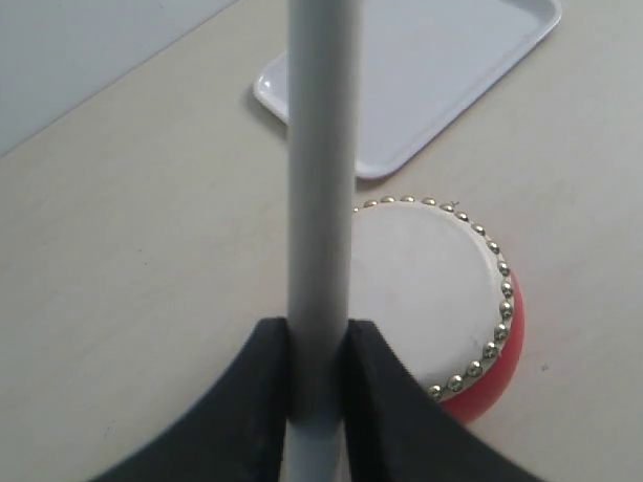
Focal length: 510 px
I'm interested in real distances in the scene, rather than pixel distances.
Euclidean distance pixel 193,156 to pixel 40,455 ... 28.5 cm.
pixel 193,156 depth (from camera) ... 51.3 cm.
farther from camera (pixel 80,237 vs pixel 73,413) ... Pixel 80,237.
pixel 40,455 z distance from camera ... 40.5 cm.
pixel 296,14 depth estimate ... 8.5 cm.
farther item, pixel 8,325 vs pixel 494,255 ... Pixel 8,325.
